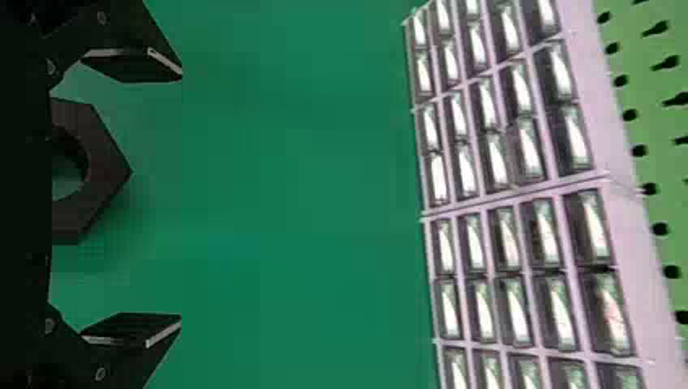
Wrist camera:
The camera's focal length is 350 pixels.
Judging from the image, how far is point (451, 355) from the nut seen at (103, 166)?
414 mm
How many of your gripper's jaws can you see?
Two jaws.
Along the viewing direction, how far away is the nut seen at (103, 166)?
227 mm
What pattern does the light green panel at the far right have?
It has rows of dark holes, some round and some elongated.
depth of point (507, 371)
380 mm
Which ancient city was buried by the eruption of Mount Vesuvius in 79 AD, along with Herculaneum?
Pompeii was buried by that eruption.
Estimate the true distance between point (507, 371) and point (455, 221).
179 mm
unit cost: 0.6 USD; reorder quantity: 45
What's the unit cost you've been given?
0.6 USD.
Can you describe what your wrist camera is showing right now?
I'm looking at a plain green surface, with the two dark jaws of my gripper on the left and a dark hexagonal nut between them. On the right is a pale unit divided into a grid of small compartments with shiny fronts. Beyond it, at the right edge, is a lighter green panel with dark holes.
